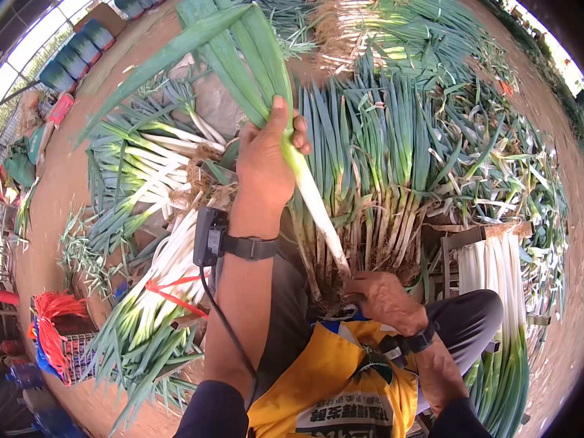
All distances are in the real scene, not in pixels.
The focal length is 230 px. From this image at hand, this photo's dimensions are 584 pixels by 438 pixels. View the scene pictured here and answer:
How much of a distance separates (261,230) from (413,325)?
28.2cm

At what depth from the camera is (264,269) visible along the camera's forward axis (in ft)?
0.86

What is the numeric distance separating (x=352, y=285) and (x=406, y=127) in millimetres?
670

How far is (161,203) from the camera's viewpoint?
2.623 feet

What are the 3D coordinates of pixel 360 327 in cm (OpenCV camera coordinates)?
(17.5, 26.8, 49.4)

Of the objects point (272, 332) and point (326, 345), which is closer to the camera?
point (272, 332)

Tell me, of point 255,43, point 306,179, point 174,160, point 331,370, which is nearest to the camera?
point 255,43

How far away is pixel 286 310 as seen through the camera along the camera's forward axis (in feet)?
1.04

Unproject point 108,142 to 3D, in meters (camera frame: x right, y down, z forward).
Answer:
(-0.878, -0.381, 0.774)

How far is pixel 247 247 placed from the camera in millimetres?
236

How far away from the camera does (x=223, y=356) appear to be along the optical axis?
23.2 cm

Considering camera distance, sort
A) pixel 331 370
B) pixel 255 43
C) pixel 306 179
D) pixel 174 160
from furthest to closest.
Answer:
pixel 174 160 > pixel 331 370 > pixel 306 179 > pixel 255 43

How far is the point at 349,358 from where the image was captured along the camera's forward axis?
358 mm

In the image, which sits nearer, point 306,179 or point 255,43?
point 255,43

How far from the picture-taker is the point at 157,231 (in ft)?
2.79

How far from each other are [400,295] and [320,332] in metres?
0.15

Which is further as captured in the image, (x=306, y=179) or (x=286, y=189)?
(x=306, y=179)

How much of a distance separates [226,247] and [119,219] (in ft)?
2.95

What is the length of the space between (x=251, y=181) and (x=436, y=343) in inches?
14.70

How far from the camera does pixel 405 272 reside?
26.64 inches

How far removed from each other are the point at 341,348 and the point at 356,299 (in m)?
0.10

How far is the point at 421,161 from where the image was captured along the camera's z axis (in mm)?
711

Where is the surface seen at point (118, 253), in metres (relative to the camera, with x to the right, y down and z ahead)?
(-0.836, 0.167, 0.840)
